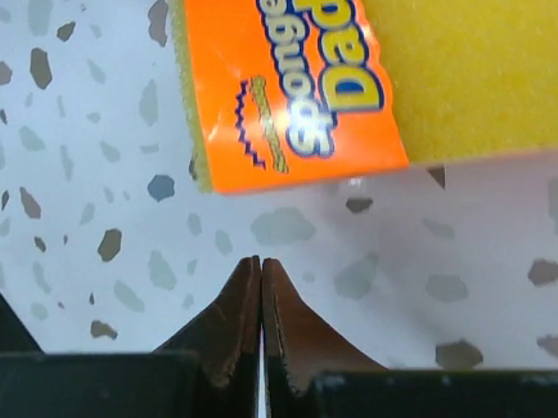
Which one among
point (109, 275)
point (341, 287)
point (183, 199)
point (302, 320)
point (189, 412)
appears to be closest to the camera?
point (189, 412)

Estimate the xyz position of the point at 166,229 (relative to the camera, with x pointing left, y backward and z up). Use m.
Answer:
(0.051, -0.230, -0.009)

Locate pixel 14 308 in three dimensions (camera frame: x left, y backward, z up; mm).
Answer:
(155, -291, -58)

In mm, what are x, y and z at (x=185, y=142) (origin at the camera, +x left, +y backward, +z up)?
(40, -218, 29)

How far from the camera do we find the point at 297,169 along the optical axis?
0.400ft

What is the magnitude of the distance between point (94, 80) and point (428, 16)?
0.592 feet

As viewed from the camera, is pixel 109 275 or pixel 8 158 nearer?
pixel 109 275

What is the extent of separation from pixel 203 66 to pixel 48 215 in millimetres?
176

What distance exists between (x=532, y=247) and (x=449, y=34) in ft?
0.294

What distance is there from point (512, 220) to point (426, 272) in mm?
33

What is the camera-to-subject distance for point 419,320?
0.597ft

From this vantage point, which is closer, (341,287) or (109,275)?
(341,287)

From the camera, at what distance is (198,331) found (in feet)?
0.294

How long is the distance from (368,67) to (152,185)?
14.4cm

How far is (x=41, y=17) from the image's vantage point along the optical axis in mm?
248

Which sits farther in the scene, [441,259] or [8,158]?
[8,158]

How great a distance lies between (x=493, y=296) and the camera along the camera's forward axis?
0.557ft

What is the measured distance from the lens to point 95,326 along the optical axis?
26.1cm

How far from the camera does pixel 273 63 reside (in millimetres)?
121

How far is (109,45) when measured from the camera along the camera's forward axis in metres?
0.231

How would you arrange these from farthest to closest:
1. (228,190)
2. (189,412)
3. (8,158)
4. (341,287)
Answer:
(8,158), (341,287), (228,190), (189,412)

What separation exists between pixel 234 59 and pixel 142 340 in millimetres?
168

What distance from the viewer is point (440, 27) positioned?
0.338 feet
